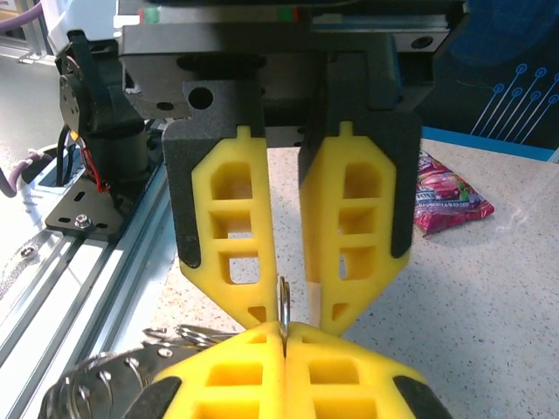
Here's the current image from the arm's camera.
which is deeper point [462, 55] or point [468, 259]

Point [462, 55].

Is the distance from the camera to point [353, 102] smaller than the distance from the camera to point [465, 87]?

Yes.

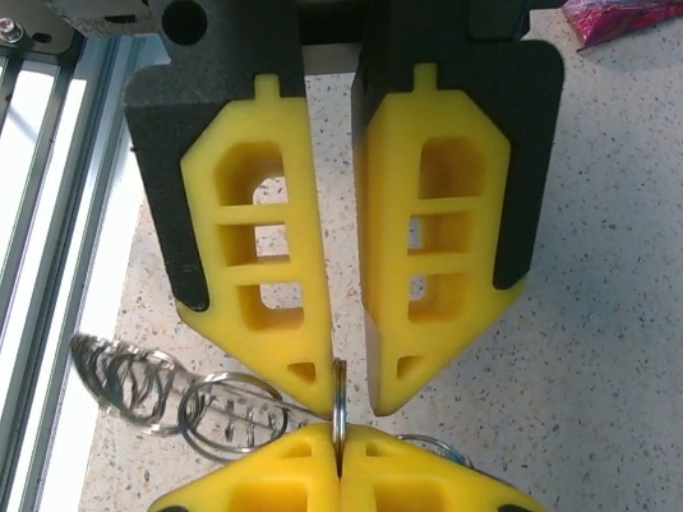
which is deeper point [310, 19] or point [32, 381]

Point [32, 381].

Is the distance from the camera to point [553, 335] smaller than the distance from the camera to point [224, 151]?

No.

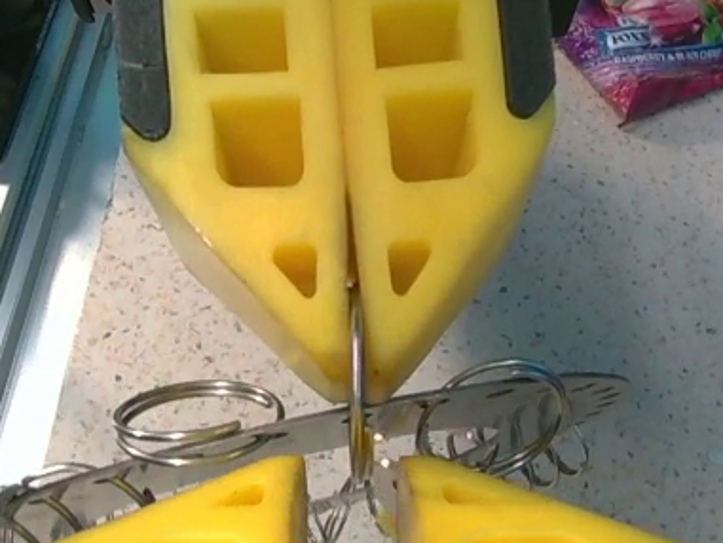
which is deeper point [469, 224] or point [37, 27]

Point [37, 27].

Is the distance from the camera to point [439, 18] smaller than the distance from the camera to point [177, 407]?

Yes.

